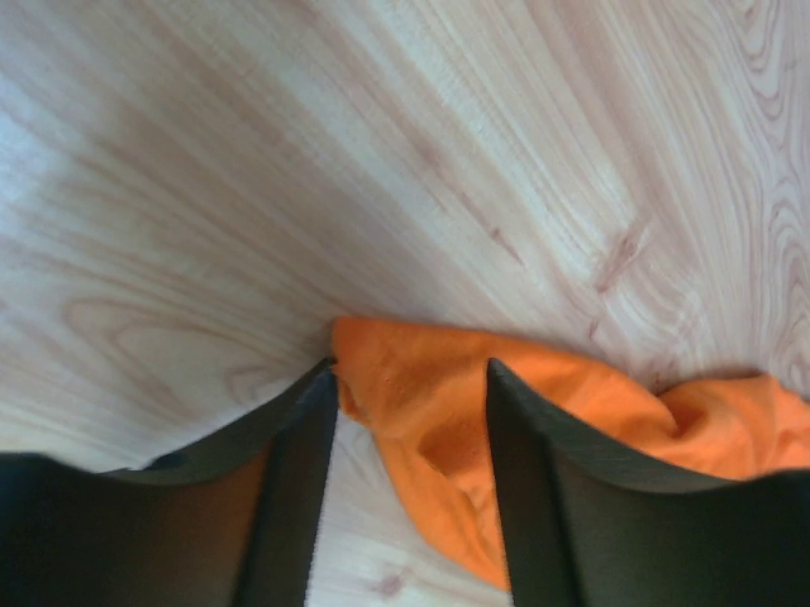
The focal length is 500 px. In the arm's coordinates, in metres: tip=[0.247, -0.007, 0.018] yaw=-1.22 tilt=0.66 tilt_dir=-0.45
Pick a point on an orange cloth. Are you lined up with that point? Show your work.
Orange cloth: pixel (411, 382)
Going straight down, the gripper lands at: (408, 373)
Offset right in the image ~ 0.001 m
Offset up in the image ~ -0.004 m
Image right, in the arm's axes = (cos(yaw), sin(yaw)) = (cos(-1.22), sin(-1.22)) = (0.344, -0.939)
Image up, in the arm's axes = (-sin(yaw), cos(yaw)) = (0.939, 0.344)
Move = offset right * image right + offset up * image up = 0.001 * (0.344, -0.939) + (-0.004) * (0.939, 0.344) = (-0.003, -0.002) m
Target = tip + move = (0.247, -0.007) + (-0.003, -0.002) = (0.244, -0.009) m
Length of the move = sqrt((-0.003)**2 + (-0.002)**2) = 0.004 m
Lined up (within 0.02 m)? 0.004 < 0.02, so yes
